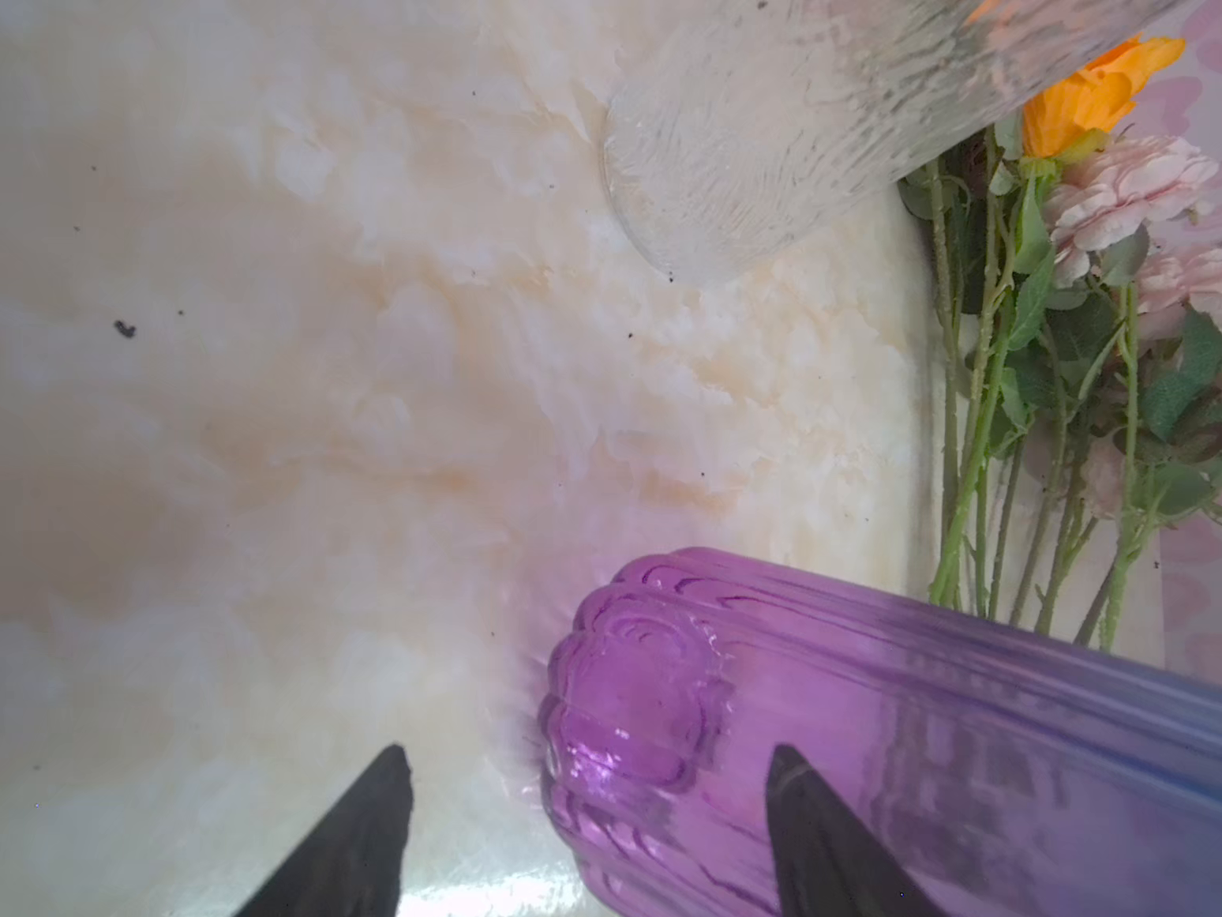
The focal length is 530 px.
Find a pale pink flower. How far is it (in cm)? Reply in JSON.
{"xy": [1137, 182], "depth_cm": 27.8}
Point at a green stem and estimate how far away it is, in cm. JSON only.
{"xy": [1017, 462], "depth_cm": 36.9}
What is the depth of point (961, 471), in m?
0.295
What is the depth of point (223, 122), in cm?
14.0
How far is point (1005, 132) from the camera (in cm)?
27.9
